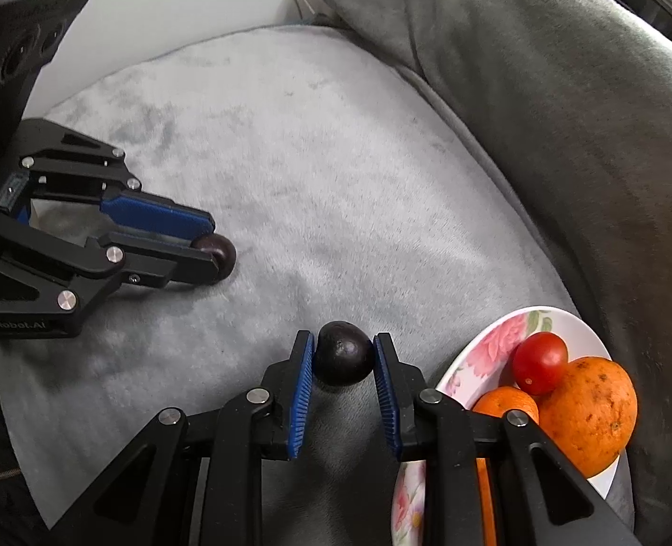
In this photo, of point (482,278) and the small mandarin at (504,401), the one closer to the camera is the small mandarin at (504,401).
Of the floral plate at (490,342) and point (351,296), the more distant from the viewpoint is point (351,296).
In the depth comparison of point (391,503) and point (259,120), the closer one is point (391,503).
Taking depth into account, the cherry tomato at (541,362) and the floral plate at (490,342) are 0.029 m apart.
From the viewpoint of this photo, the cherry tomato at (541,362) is 0.109 m away.
